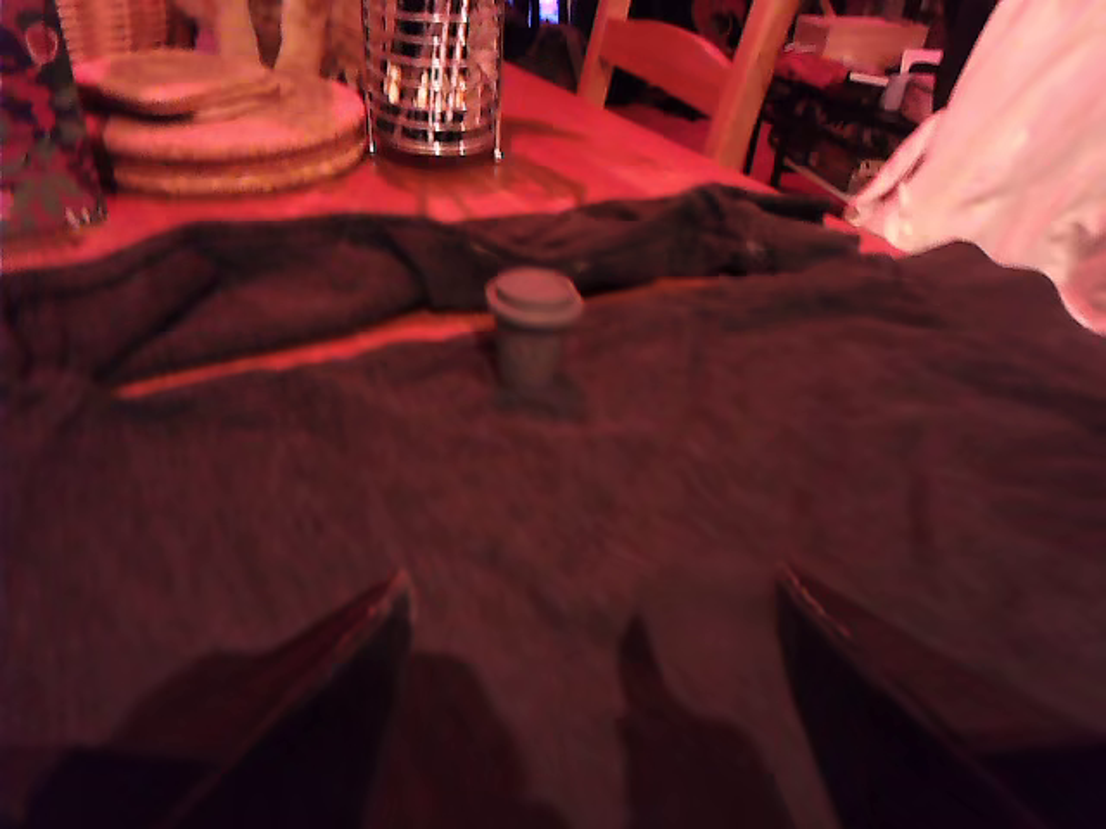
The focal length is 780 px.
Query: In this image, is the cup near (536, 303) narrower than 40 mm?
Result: Yes.
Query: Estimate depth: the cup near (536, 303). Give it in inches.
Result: 10.9 in.
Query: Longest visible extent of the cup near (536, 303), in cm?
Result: 4.4 cm.
